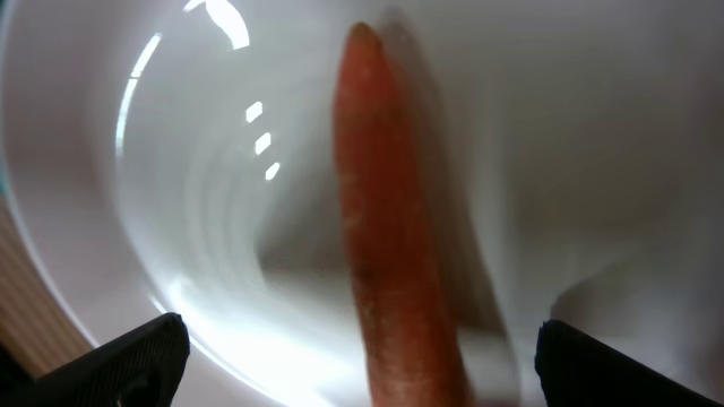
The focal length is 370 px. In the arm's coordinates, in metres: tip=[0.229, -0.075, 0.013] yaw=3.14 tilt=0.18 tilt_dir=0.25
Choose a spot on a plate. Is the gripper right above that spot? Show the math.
Plate: at (194, 192)
Where the gripper would land: (362, 320)
Gap right in the picture ≈ -0.050 m
Gap up in the picture ≈ 0.029 m
Picture right, in the arm's axes = (cos(yaw), sin(yaw)) = (cos(3.14), sin(3.14)) = (-1.000, 0.002)
Picture up, in the arm's axes = (-sin(yaw), cos(yaw)) = (-0.002, -1.000)
Move = gap right × picture right + gap up × picture up = -0.050 × (-1.000, 0.002) + 0.029 × (-0.002, -1.000) = (0.050, -0.029) m
New position = tip + move = (0.229, -0.075) + (0.050, -0.029) = (0.279, -0.104) m
Length of the move = √(0.050² + (-0.029)²) = 0.058 m
Lined up (within 0.02 m)? 0.058 ≥ 0.02, so no
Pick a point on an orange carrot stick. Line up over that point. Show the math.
Orange carrot stick: at (390, 227)
Where the gripper would land: (362, 320)
Gap right in the picture ≈ 0.006 m
Gap up in the picture ≈ 0.028 m
Picture right, in the arm's axes = (cos(yaw), sin(yaw)) = (cos(3.14), sin(3.14)) = (-1.000, 0.002)
Picture up, in the arm's axes = (-sin(yaw), cos(yaw)) = (-0.002, -1.000)
Move = gap right × picture right + gap up × picture up = 0.006 × (-1.000, 0.002) + 0.028 × (-0.002, -1.000) = (-0.006, -0.028) m
New position = tip + move = (0.229, -0.075) + (-0.006, -0.028) = (0.223, -0.103) m
Length of the move = √((-0.006)² + (-0.028)²) = 0.029 m
Lined up before the move (within 0.02 m)? 0.029 ≥ 0.02, so no
